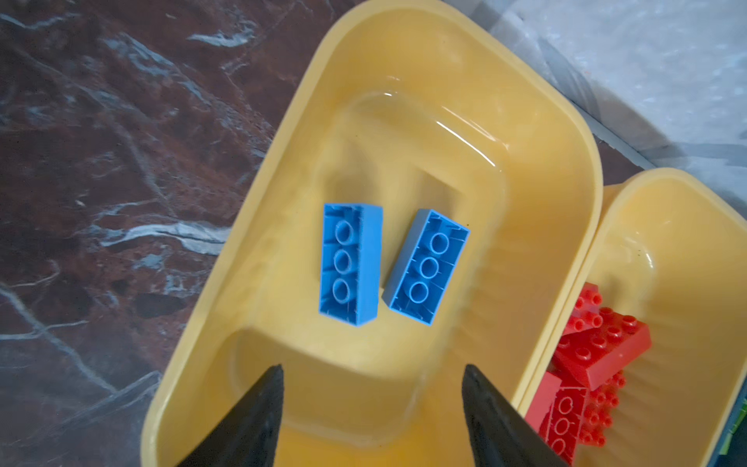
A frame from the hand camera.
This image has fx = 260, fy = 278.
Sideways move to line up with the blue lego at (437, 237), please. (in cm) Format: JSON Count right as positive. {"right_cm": 4.5}
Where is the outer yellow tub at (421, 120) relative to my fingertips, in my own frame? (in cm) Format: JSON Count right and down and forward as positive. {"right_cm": 3.6, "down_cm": -7.1, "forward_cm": 12.9}
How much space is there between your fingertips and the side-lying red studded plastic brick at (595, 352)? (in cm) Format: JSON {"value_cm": 20.0}
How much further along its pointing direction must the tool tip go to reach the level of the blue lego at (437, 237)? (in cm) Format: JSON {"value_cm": 9.2}
